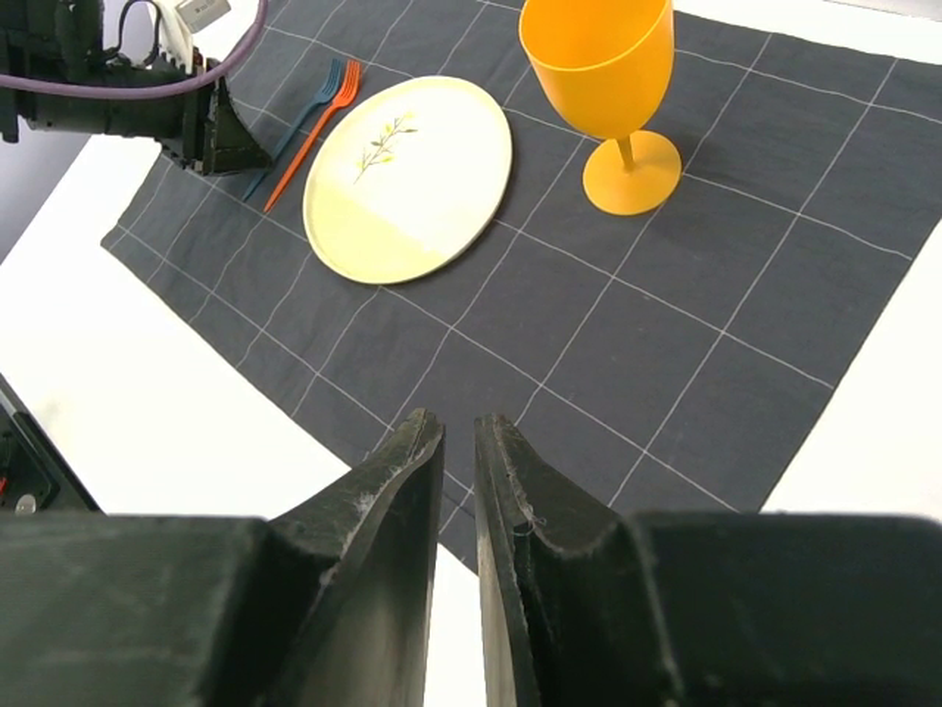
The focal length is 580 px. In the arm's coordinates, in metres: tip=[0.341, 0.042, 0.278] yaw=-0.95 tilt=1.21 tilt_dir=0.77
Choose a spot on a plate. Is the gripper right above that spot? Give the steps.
Plate: at (406, 180)
Going straight down, the gripper lands at: (611, 492)
Error right in the image ≈ -0.162 m
Error up in the image ≈ 0.278 m
Image right, in the arm's axes = (cos(yaw), sin(yaw)) = (cos(-0.95), sin(-0.95)) = (0.582, -0.813)
Image up, in the arm's axes = (-sin(yaw), cos(yaw)) = (0.813, 0.582)
Move = error right × image right + error up × image up = -0.162 × (0.582, -0.813) + 0.278 × (0.813, 0.582) = (0.132, 0.294) m
Goal = tip + move = (0.341, 0.042) + (0.132, 0.294) = (0.473, 0.336) m
Length of the move = √(0.132² + 0.294²) = 0.322 m
Lined up (within 0.02 m)? 0.322 ≥ 0.02, so no
